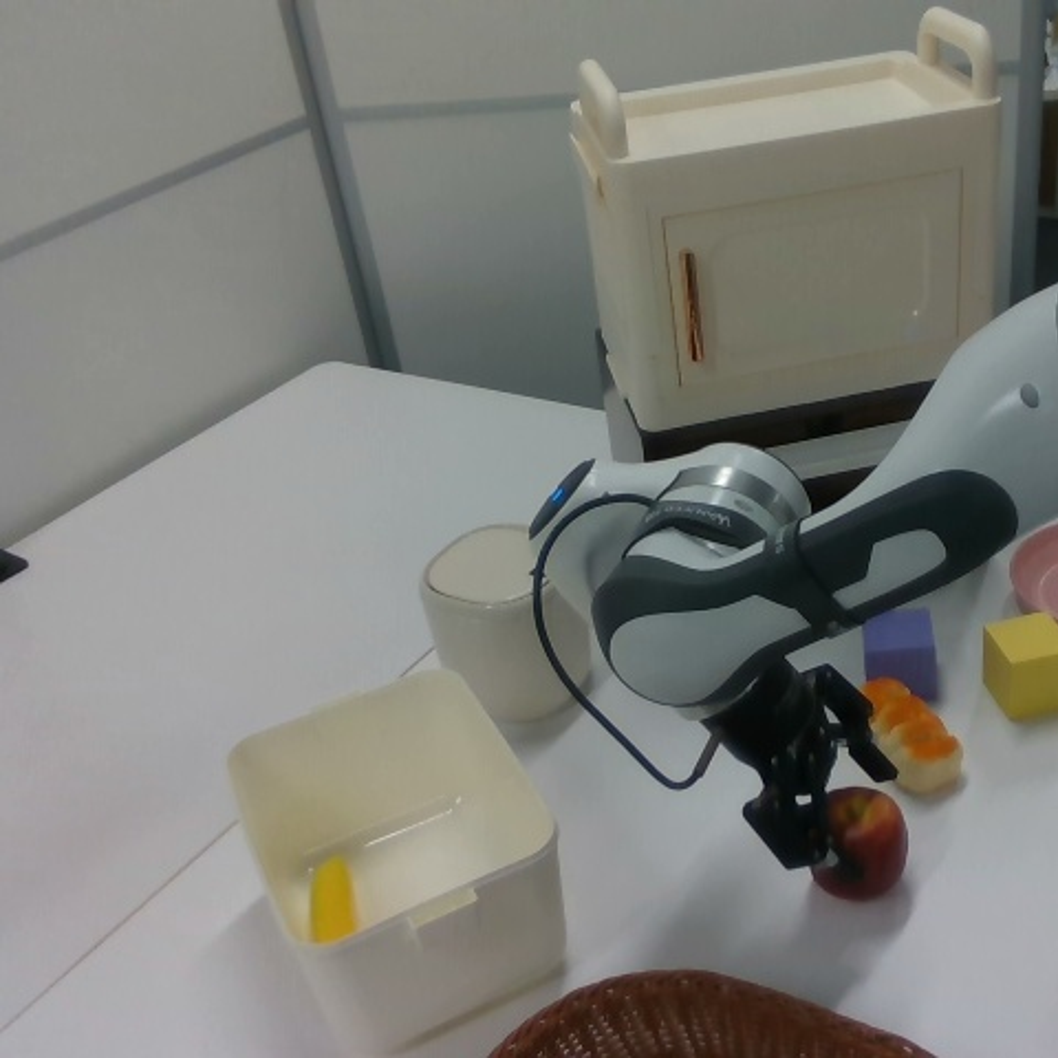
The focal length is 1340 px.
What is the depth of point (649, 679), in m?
0.751
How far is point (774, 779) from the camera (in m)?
0.926
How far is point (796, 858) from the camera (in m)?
0.919
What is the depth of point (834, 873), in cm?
94.1
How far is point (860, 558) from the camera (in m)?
0.683
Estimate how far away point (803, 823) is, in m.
0.945
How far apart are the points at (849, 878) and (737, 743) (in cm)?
12.9
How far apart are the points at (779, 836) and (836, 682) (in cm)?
13.2
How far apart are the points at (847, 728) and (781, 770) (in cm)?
7.6
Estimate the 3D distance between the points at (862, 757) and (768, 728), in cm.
13.3
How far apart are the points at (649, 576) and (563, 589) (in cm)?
14.2
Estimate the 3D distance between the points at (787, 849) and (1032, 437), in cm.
39.5
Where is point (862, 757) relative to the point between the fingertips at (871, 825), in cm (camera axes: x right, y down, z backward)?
-0.4, -4.6, -2.2
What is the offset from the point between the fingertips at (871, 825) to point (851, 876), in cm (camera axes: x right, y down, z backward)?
-1.9, 2.6, 4.3
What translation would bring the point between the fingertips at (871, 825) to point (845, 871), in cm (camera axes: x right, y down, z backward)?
-2.4, 2.2, 4.6
